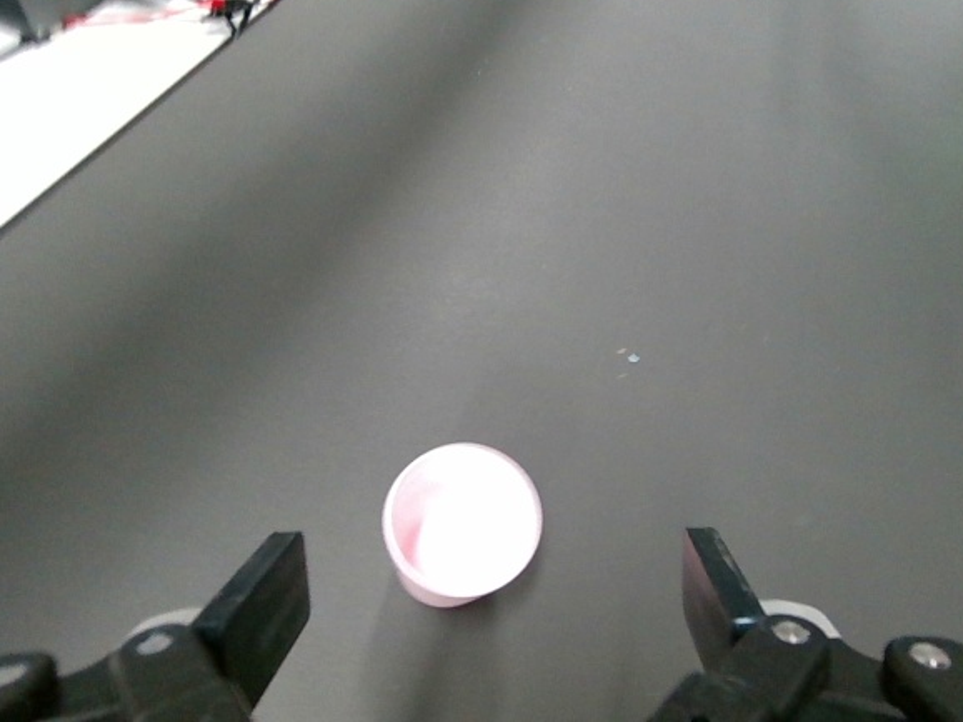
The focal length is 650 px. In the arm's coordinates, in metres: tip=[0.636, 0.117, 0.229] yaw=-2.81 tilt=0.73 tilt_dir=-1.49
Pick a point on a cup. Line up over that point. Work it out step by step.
Cup: at (460, 514)
Going straight down, the gripper lands at: (434, 685)
Offset right in the image ≈ 0.006 m
Offset up in the image ≈ 0.081 m
Image right, in the arm's axes = (cos(yaw), sin(yaw)) = (cos(-2.81), sin(-2.81)) = (-0.946, -0.326)
Image up, in the arm's axes = (-sin(yaw), cos(yaw)) = (0.326, -0.946)
Move = offset right · image right + offset up · image up = 0.006 · (-0.946, -0.326) + 0.081 · (0.326, -0.946) = (0.021, -0.079) m
Goal = tip + move = (0.636, 0.117) + (0.021, -0.079) = (0.657, 0.038) m
Length of the move = √(0.021² + (-0.079)²) = 0.082 m
Lined up before the move (within 0.02 m)? 0.082 ≥ 0.02, so no
